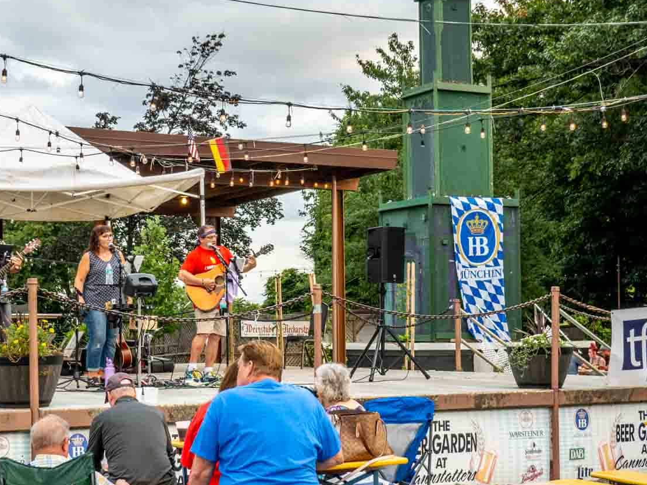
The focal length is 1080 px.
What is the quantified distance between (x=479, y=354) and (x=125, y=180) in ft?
17.7

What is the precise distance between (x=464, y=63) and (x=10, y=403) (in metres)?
9.56

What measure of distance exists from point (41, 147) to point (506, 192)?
804 inches

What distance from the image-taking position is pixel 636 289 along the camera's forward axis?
2681 cm

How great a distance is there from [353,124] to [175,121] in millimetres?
11543

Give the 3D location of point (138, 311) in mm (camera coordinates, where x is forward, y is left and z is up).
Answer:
(11635, 1993, -742)

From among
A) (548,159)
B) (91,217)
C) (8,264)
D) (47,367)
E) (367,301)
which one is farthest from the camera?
(367,301)

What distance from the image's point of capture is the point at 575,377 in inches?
485

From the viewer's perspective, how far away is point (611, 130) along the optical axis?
72.9 ft

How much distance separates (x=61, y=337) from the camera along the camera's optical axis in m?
14.5

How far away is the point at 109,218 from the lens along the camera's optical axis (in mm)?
12253

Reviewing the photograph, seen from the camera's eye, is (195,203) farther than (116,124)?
No

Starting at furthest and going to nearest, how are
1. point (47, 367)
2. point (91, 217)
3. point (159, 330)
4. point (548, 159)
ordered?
1. point (548, 159)
2. point (159, 330)
3. point (91, 217)
4. point (47, 367)

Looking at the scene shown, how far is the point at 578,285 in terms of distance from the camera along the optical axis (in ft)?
89.5

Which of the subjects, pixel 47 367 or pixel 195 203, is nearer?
pixel 47 367

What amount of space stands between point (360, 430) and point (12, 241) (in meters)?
18.7

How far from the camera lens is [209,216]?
1798cm

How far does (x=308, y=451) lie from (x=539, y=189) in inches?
923

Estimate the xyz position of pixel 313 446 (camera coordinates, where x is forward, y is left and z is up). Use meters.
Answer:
(4.92, 0.05, -0.93)

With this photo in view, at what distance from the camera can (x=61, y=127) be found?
11.3m

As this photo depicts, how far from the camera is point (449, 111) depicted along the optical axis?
14570 millimetres

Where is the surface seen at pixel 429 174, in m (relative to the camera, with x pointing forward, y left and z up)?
(15.54, -1.51, 0.97)

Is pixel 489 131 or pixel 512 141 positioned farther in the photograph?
pixel 512 141
